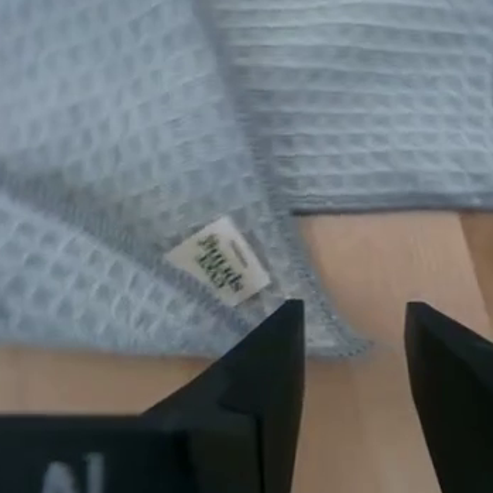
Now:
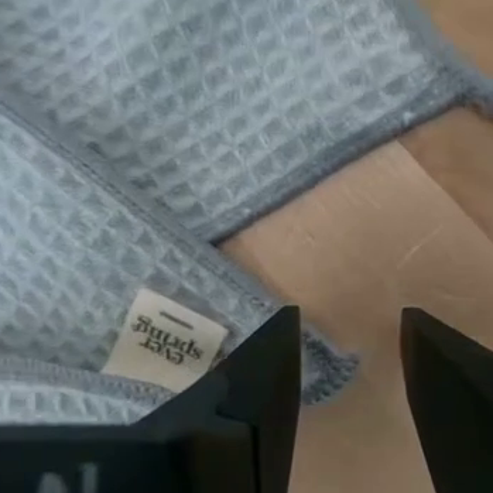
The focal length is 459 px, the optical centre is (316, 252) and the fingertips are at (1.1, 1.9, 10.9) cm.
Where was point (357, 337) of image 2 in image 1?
[370, 330]
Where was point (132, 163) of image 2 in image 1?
[264, 121]
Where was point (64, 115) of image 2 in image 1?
[234, 57]
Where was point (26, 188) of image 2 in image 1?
[183, 94]
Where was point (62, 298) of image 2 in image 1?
[154, 190]
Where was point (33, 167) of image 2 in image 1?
[200, 83]
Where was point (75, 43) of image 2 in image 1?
[269, 13]
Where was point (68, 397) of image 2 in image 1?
[120, 266]
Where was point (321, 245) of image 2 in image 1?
[369, 255]
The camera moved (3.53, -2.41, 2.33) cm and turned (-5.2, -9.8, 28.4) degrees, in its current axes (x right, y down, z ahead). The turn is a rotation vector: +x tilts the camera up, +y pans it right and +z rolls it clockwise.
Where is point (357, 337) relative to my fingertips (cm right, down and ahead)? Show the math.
Match in image 1: (370, 330)
Lens distortion: small
With the camera's turn undone = (370, 330) rotated by (5.2, 9.8, -28.4) degrees = (470, 236)
Shift in x = 470 − 357 = 113 px
Pixels from centre = 470 − 316 = 154 px
Depth = (focal length × move right − pixels from centre × move ahead) ÷ shift = (459 × 3.53 − 154 × 2.33) ÷ 113 = (1620.27 − 358.82) ÷ 113 = 1261.45 ÷ 113 = 11.2 cm
Right of the camera = (x − centre x) × depth ÷ focal length = (357 − 316) × 11.2 ÷ 459 = 1.0 cm
Down from the camera = (y − centre y) × depth ÷ focal length = (337 − 252) × 11.2 ÷ 459 = 2.1 cm
Offset = (right, down, depth) − fingertips = (1.0, 2.1, 11.2) − (1.1, 1.9, 10.9) = (-0.1, 0.2, 0.3) cm
Is that point where the fingertips would close? yes
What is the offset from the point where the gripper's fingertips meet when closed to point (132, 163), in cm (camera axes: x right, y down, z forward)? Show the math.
Match in image 1: (264, 121)
Lens distortion: small
With the camera's turn undone = (264, 121) rotated by (5.2, 9.8, -28.4) degrees = (272, 101)
Shift in x = 272 − 132 = 140 px
Pixels from centre = 272 − 316 = -44 px
Depth = (focal length × move right − pixels from centre × move ahead) ÷ shift = (459 × 3.53 − (-44) × 2.33) ÷ 140 = (1620.27 − (-102.52)) ÷ 140 = 1722.79 ÷ 140 = 12.3 cm
Right of the camera = (x − centre x) × depth ÷ focal length = (132 − 316) × 12.3 ÷ 459 = -4.9 cm
Down from the camera = (y − centre y) × depth ÷ focal length = (163 − 252) × 12.3 ÷ 459 = -2.4 cm
Offset = (right, down, depth) − fingertips = (-4.9, -2.4, 12.3) − (1.1, 1.9, 10.9) = (-6.0, -4.3, 1.4) cm
Is that point where the fingertips would close? no
